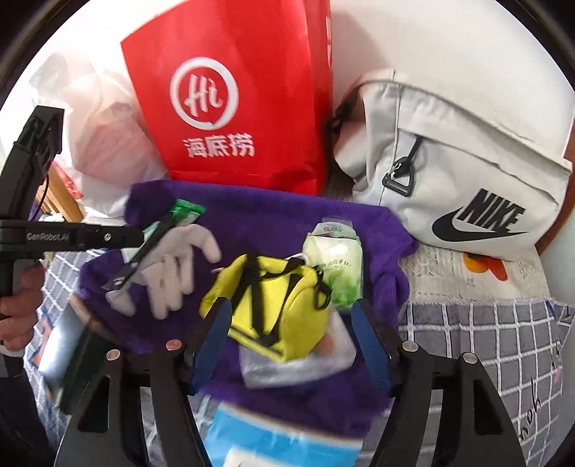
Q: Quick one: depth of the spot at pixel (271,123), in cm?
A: 19.0
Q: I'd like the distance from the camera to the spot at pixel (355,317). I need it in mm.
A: 103
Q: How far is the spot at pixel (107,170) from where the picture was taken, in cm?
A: 22.3
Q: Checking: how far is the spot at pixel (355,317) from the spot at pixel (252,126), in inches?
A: 7.6
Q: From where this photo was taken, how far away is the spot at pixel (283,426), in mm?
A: 93
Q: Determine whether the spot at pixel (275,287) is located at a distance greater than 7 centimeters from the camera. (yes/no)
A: yes
